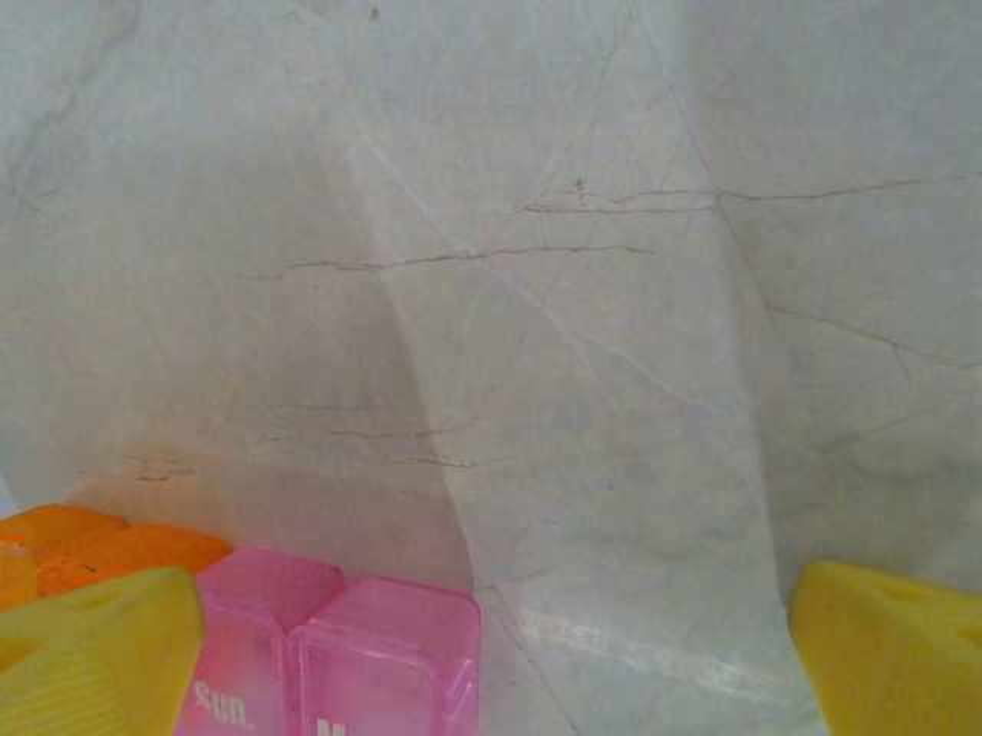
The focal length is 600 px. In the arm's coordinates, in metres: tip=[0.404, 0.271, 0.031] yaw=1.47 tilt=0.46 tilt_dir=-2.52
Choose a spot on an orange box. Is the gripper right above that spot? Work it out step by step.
Orange box: pixel (138, 548)
Spot straight below the gripper: (520, 556)
Error right in the picture ≈ -0.075 m
Error up in the picture ≈ -0.003 m
Picture right, in the arm's axes = (cos(yaw), sin(yaw)) = (cos(1.47), sin(1.47)) = (0.101, 0.995)
Picture up, in the arm's axes = (-sin(yaw), cos(yaw)) = (-0.995, 0.101)
Move = error right * picture right + error up * picture up = -0.075 * (0.101, 0.995) + (-0.003) * (-0.995, 0.101) = (-0.005, -0.075) m
New position = tip + move = (0.404, 0.271) + (-0.005, -0.075) = (0.399, 0.196) m
Distance to move = sqrt((-0.005)^2 + (-0.075)^2) = 0.075 m
Lined up (within 0.02 m)? 0.075 >= 0.02, so no
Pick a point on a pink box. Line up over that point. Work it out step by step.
Pink box: pixel (384, 660)
Spot straight below the gripper: (520, 556)
Error right in the picture ≈ -0.015 m
Error up in the picture ≈ -0.008 m
Picture right, in the arm's axes = (cos(yaw), sin(yaw)) = (cos(1.47), sin(1.47)) = (0.101, 0.995)
Picture up, in the arm's axes = (-sin(yaw), cos(yaw)) = (-0.995, 0.101)
Move = error right * picture right + error up * picture up = -0.015 * (0.101, 0.995) + (-0.008) * (-0.995, 0.101) = (0.006, -0.016) m
New position = tip + move = (0.404, 0.271) + (0.006, -0.016) = (0.410, 0.255) m
Distance to move = sqrt(0.006^2 + (-0.016)^2) = 0.017 m
Lined up before the move (within 0.02 m)? 0.017 < 0.02, so yes
